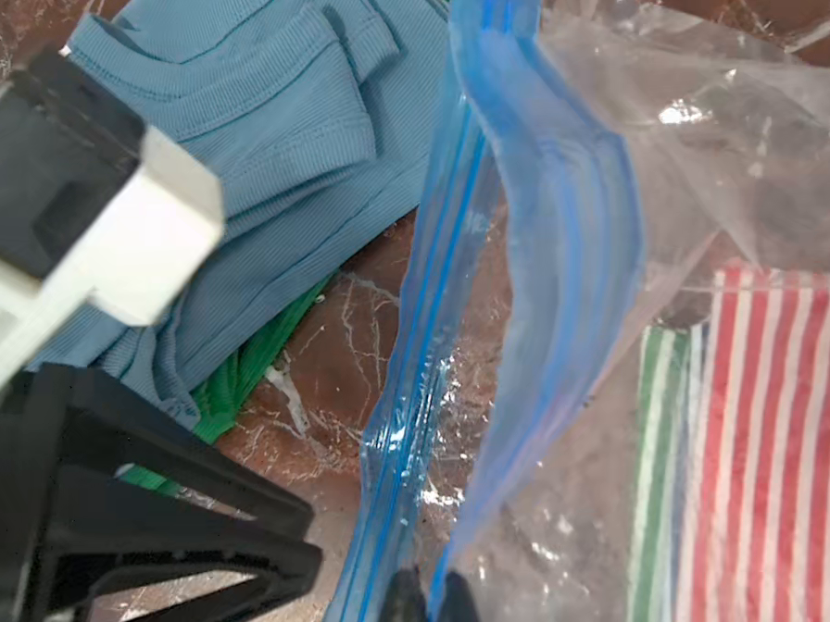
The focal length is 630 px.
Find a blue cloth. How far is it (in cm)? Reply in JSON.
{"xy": [272, 47], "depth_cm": 28.3}
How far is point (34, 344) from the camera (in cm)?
12.1
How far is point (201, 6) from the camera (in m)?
0.32
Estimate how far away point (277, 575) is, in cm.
17.6
